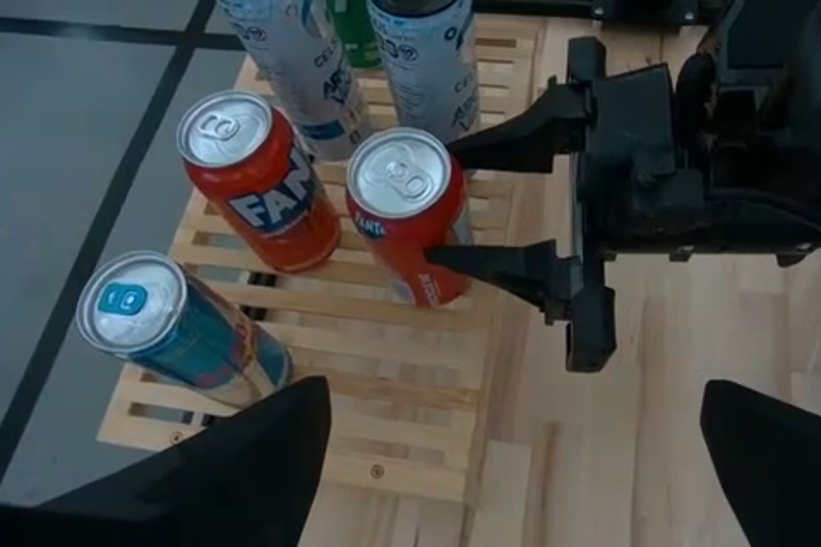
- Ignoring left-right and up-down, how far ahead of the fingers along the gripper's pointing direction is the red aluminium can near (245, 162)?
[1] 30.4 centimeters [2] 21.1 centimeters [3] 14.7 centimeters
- 2
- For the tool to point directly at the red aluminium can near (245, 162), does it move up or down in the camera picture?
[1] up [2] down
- 1
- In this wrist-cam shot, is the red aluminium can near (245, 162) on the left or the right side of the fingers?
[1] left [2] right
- 1
